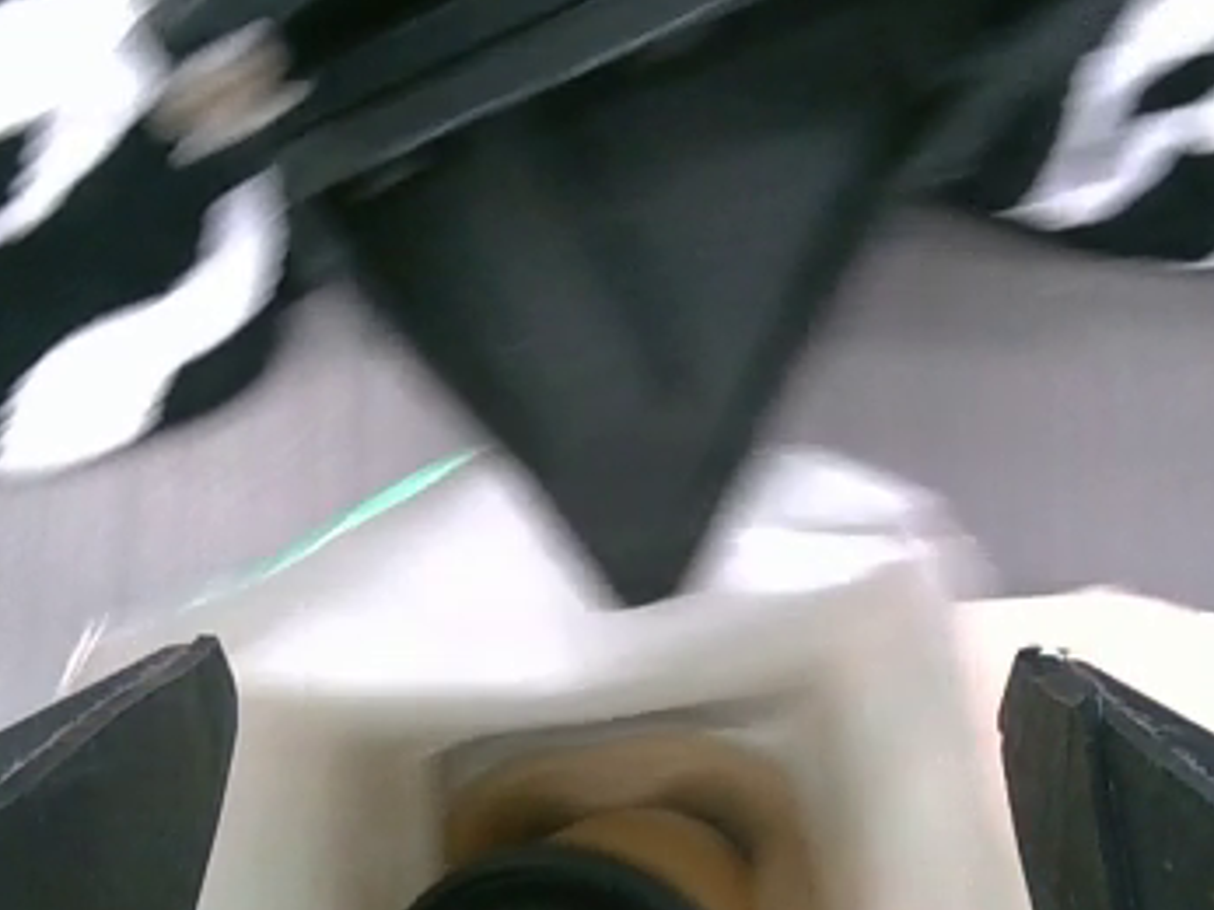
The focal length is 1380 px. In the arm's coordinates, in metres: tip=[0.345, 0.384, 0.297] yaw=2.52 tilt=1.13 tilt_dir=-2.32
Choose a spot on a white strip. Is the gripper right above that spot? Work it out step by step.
White strip: at (92, 397)
Where the gripper would land: (395, 796)
Gap right in the picture: about -0.094 m
Gap up in the picture: about 0.110 m
Picture right, in the arm's axes = (cos(yaw), sin(yaw)) = (cos(2.52), sin(2.52)) = (-0.813, 0.582)
Picture up, in the arm's axes = (-sin(yaw), cos(yaw)) = (-0.582, -0.813)
Move = gap right * picture right + gap up * picture up = -0.094 * (-0.813, 0.582) + 0.110 * (-0.582, -0.813) = (0.012, -0.144) m
Goal = tip + move = (0.345, 0.384) + (0.012, -0.144) = (0.357, 0.240) m
Distance to move = sqrt(0.012^2 + (-0.144)^2) = 0.144 m
Lined up (within 0.02 m)? 0.144 >= 0.02, so no
